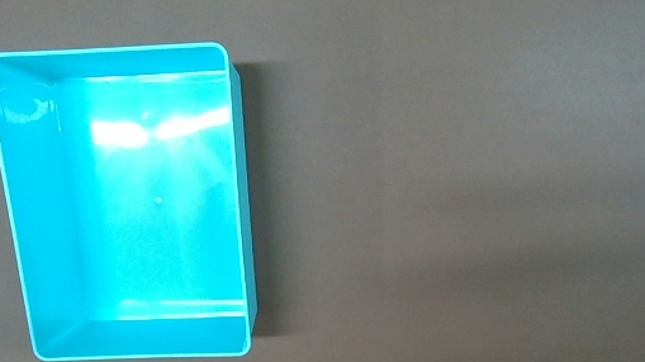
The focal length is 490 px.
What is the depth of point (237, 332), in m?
0.58
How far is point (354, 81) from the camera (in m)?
0.57
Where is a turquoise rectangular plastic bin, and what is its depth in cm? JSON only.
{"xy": [121, 139], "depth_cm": 58.6}
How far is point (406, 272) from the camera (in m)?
0.62
